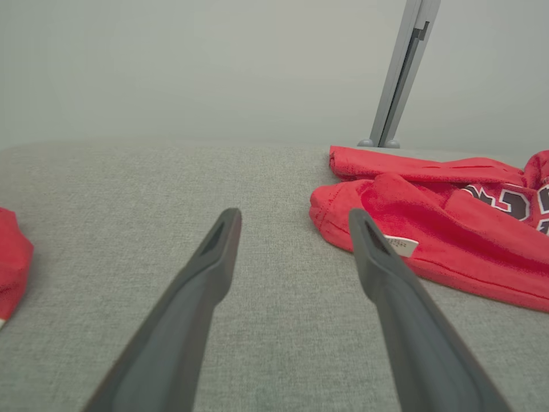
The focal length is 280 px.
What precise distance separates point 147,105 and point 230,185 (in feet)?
1.530

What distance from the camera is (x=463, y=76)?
0.573 m

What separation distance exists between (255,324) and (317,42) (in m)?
0.550

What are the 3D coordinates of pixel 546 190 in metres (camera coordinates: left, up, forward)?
(-0.235, 0.013, 0.216)

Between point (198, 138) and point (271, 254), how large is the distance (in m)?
0.545

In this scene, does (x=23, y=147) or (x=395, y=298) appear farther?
(x=23, y=147)

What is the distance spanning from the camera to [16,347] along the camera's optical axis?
168 mm

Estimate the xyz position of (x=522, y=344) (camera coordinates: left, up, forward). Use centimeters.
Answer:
(-15.7, -8.9, 16.2)

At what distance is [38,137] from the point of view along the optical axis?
0.700 metres

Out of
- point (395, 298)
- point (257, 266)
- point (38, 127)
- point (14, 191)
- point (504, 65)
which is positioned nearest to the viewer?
point (395, 298)

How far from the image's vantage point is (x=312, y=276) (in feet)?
0.662

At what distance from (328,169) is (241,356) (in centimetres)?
21.7

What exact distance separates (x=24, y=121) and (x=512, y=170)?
3.045 feet

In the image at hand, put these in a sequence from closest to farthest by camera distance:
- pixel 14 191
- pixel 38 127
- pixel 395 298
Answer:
1. pixel 395 298
2. pixel 14 191
3. pixel 38 127

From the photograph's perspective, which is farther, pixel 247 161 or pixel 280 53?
pixel 280 53

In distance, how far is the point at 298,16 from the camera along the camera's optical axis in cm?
51.7

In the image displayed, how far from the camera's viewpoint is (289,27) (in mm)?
530

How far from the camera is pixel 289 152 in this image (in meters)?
0.364

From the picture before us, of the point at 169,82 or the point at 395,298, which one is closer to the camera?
the point at 395,298

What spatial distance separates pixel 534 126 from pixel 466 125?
0.185 meters

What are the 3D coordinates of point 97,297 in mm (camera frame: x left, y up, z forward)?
(113, -58, 191)

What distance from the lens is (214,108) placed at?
2.097 ft

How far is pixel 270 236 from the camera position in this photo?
23.2cm
